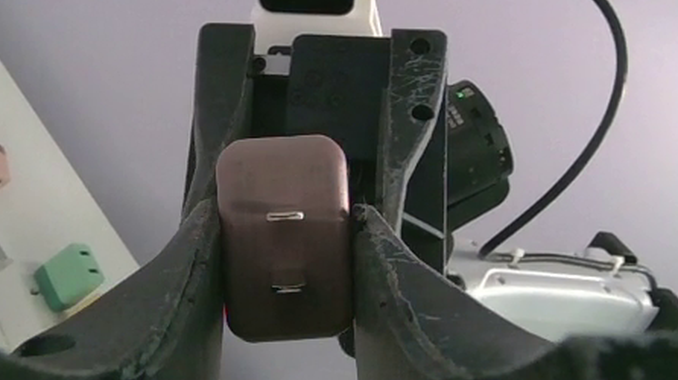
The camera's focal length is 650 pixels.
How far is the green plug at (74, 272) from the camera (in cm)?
54.0
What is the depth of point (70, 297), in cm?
54.4
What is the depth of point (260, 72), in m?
0.26
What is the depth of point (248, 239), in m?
0.12
